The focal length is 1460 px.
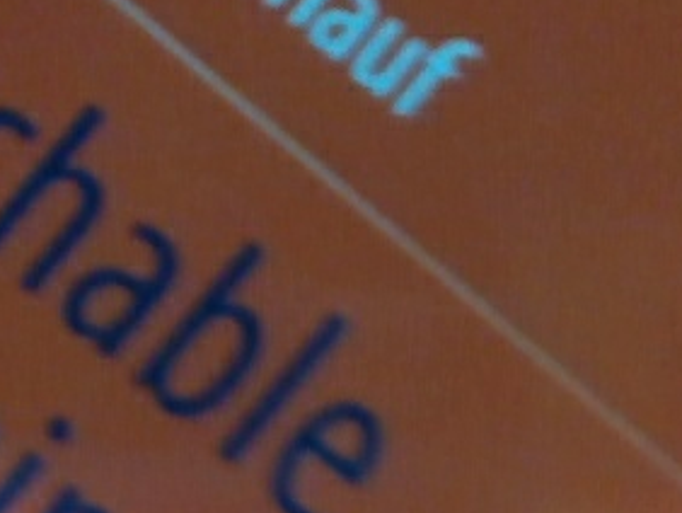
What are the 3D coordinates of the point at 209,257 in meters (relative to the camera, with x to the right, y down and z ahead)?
(-0.009, 0.000, 0.104)

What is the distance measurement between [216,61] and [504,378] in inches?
1.19

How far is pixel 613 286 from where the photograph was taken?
0.337 feet

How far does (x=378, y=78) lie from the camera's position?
104 millimetres

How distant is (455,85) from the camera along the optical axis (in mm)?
104

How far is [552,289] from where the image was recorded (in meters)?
0.103

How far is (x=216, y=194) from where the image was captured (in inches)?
4.10

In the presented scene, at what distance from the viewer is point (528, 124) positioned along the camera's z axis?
10.4cm

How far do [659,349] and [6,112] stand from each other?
0.160 ft

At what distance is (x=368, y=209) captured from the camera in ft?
0.340

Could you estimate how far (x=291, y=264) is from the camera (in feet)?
0.340

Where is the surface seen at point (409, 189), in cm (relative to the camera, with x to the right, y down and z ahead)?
(0.5, -0.5, 10.4)

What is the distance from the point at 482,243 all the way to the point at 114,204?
0.086ft

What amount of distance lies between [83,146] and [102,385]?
1.7 cm

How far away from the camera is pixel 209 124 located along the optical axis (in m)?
0.105

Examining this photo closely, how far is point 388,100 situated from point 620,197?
0.018 meters

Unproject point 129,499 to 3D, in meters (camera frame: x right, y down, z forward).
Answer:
(-0.015, 0.017, 0.102)

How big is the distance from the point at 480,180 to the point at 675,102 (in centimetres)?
1.4
